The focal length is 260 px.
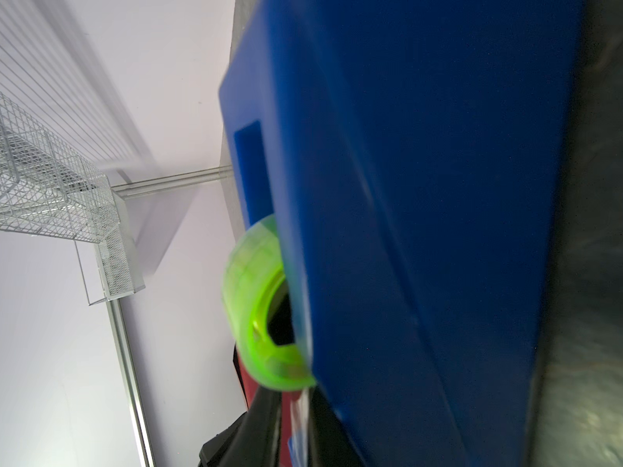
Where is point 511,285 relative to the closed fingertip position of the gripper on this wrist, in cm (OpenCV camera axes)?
(5.5, -3.6, -3.0)

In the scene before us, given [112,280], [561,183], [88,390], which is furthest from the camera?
[88,390]

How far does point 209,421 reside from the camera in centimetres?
81.9

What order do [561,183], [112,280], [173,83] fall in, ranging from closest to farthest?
[561,183] < [173,83] < [112,280]

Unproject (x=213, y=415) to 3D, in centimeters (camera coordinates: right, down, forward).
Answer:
(-31.1, 53.6, 82.4)

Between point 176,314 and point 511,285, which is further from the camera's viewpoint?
point 176,314

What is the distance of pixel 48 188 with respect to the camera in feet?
1.31

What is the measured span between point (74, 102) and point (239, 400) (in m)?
0.85

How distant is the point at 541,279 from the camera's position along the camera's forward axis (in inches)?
2.75

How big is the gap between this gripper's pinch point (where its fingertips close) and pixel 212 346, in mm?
852

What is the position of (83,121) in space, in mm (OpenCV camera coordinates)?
(-399, -184, 423)

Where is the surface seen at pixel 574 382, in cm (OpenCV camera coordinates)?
(6.7, 3.6, 7.4)

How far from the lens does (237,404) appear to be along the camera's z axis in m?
0.85

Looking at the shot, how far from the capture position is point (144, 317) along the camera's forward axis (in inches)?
30.54

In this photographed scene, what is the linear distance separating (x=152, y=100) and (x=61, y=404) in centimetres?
81.6

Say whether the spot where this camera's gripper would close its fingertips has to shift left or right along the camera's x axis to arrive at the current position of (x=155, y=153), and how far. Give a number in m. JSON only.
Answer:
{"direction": "left", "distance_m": 0.378}

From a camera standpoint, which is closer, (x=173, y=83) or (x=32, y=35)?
(x=32, y=35)

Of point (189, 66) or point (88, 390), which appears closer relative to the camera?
point (189, 66)

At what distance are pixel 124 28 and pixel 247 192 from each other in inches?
14.04

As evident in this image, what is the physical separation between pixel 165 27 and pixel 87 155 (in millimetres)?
399

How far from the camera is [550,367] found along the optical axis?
78 mm

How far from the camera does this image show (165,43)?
31.6cm

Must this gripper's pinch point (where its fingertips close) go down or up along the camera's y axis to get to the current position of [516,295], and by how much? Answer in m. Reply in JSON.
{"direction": "up", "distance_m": 0.034}

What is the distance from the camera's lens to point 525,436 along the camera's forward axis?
0.09 meters

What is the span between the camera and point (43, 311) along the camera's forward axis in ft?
2.24

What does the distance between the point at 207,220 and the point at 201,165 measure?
172 mm

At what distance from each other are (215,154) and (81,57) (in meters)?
0.42
